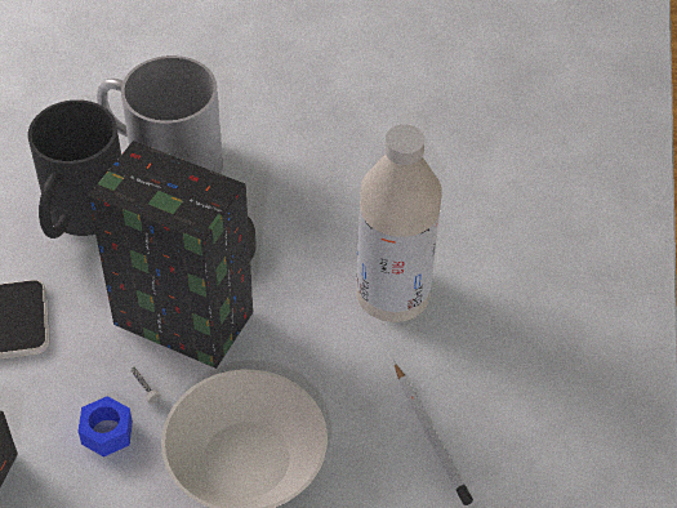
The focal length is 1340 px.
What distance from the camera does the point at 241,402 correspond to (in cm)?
107.6

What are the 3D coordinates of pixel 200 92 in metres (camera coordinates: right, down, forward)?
(-0.126, -0.147, 1.222)

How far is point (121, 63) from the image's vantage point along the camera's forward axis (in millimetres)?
1338

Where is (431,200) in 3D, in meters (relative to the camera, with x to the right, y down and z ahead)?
(0.072, -0.042, 1.044)

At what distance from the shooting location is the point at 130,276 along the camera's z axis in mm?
1066

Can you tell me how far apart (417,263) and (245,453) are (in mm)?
205

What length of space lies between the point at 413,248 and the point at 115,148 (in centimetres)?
27.7

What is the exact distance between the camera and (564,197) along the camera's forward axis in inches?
48.67

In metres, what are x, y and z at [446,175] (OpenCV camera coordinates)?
(0.101, -0.073, 1.251)

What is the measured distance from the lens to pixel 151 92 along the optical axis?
1224mm

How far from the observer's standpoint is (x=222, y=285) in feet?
3.452

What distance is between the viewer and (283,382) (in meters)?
1.065

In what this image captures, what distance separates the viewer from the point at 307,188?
1.238 metres

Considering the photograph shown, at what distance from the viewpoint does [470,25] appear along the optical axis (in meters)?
1.381
